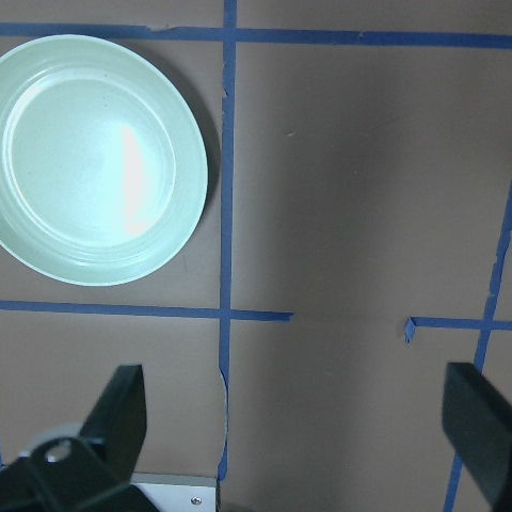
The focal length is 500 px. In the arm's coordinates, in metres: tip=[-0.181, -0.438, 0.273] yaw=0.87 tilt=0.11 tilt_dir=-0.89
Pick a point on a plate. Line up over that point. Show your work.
Plate: pixel (83, 162)
Where the gripper would land: (283, 199)
Error right in the picture ≈ -0.164 m
Error up in the picture ≈ 0.034 m
Picture right, in the arm's axes = (cos(yaw), sin(yaw)) = (cos(0.87), sin(0.87)) = (0.645, 0.764)
Picture up, in the arm's axes = (-sin(yaw), cos(yaw)) = (-0.764, 0.645)
Move = error right · picture right + error up · picture up = -0.164 · (0.645, 0.764) + 0.034 · (-0.764, 0.645) = (-0.132, -0.103) m
New position = tip + move = (-0.181, -0.438) + (-0.132, -0.103) = (-0.313, -0.541) m
Length of the move = √((-0.132)² + (-0.103)²) = 0.167 m
Lined up already (within 0.02 m)? 0.167 ≥ 0.02, so no
